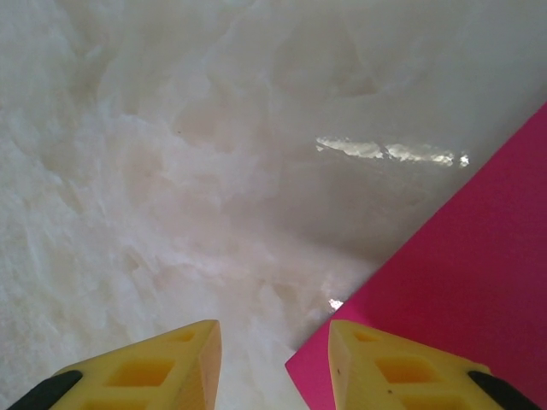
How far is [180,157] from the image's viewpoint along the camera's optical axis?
0.14m

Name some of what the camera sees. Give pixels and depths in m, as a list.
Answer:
- pink paper (461, 283): 0.091 m

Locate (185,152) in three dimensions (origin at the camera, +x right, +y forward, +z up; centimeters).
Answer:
(-3.7, 14.1, 2.4)

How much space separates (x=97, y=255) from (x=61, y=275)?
0.175 ft

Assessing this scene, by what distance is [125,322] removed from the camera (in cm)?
19.2

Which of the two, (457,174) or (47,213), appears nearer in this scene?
(457,174)

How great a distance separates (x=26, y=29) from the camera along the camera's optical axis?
0.623 feet

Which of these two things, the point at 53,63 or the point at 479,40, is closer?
the point at 479,40

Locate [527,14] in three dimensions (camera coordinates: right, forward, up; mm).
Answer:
(57, 75, 44)

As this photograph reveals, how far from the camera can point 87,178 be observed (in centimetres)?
18.5

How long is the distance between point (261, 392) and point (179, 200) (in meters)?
0.09

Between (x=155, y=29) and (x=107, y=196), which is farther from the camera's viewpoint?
(x=107, y=196)

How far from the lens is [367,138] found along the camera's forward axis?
10.0 centimetres

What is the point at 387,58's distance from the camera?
0.304ft

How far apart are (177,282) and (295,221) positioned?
0.243 feet

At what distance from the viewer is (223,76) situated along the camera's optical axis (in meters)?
0.12

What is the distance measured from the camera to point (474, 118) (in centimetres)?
8.4

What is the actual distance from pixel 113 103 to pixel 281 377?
0.15m
